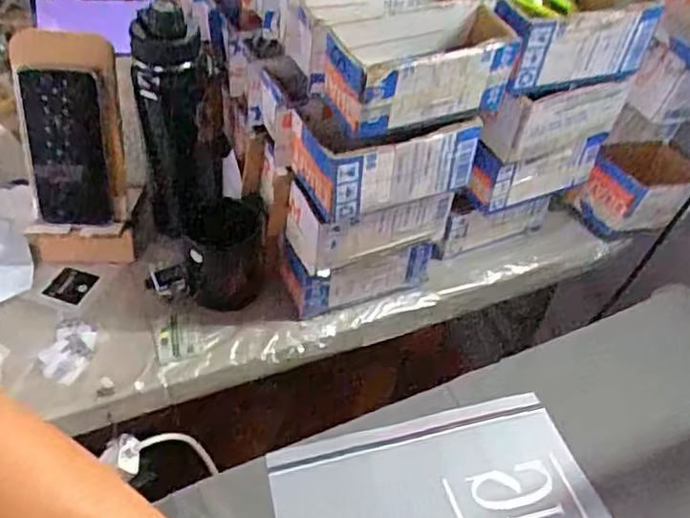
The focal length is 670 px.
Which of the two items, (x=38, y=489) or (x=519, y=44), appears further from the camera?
(x=519, y=44)

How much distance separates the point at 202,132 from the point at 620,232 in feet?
1.797

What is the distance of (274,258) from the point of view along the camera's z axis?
2.481 ft

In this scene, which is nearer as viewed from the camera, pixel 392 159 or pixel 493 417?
pixel 493 417

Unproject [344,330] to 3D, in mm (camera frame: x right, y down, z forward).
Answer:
(-1, 81, 760)

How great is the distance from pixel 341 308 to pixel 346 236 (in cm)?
13.8

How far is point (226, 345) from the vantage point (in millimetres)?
725

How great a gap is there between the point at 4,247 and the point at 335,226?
1.402 ft

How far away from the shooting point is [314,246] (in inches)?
26.72

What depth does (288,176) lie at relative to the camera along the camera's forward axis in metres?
0.688

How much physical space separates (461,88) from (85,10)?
593 mm

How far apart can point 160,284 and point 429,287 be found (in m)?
0.312

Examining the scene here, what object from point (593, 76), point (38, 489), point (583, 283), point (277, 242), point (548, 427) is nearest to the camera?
point (38, 489)

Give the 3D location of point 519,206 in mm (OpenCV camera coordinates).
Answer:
(211, -63, 810)

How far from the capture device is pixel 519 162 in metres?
0.727

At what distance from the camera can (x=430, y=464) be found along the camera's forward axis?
0.484m

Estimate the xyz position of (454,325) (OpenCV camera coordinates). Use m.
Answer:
(0.135, 0.082, 0.825)

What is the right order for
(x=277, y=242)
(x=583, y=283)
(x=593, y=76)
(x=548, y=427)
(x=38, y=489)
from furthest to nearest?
(x=583, y=283) > (x=277, y=242) > (x=593, y=76) > (x=548, y=427) > (x=38, y=489)

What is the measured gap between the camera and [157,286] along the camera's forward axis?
74.7 centimetres

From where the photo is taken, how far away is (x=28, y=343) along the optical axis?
706mm

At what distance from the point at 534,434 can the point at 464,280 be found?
319 millimetres

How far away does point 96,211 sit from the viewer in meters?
0.941
